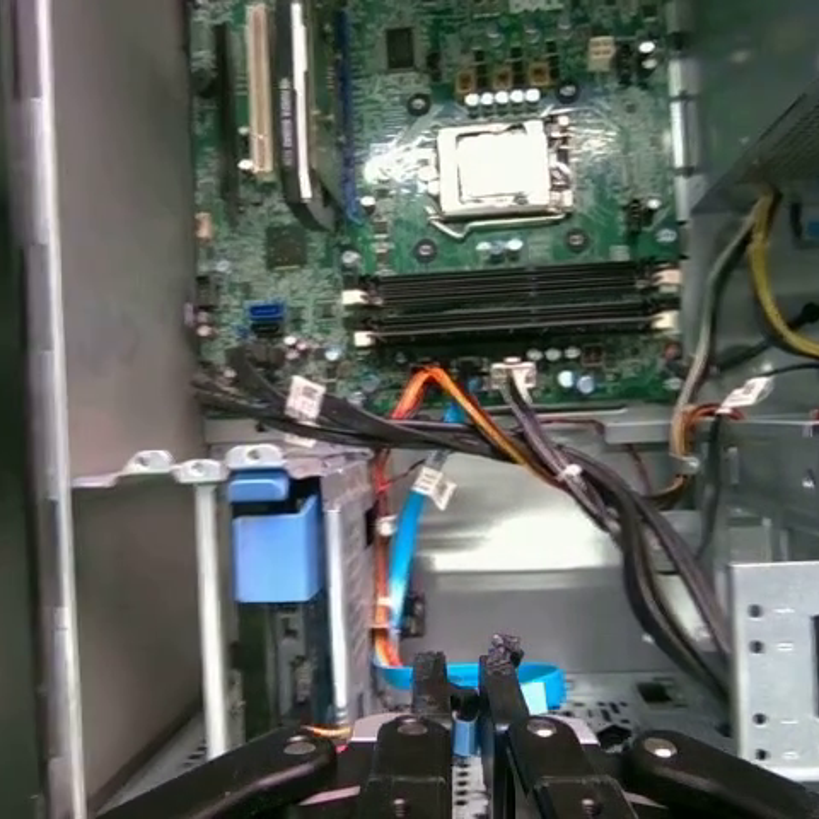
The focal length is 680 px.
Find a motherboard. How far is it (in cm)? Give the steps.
Pixel: (435, 178)
Edge pixels: (197, 205), (673, 205)
Span in the image = 673 − 197 = 476 px
Physical span ≈ 24.3 cm
Depth = focal length × physical span / span in the image = 680 × 24.3 / 476 = 34.7 cm
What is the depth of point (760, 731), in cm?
18.5
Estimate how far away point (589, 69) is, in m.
0.33
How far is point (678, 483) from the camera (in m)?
0.30
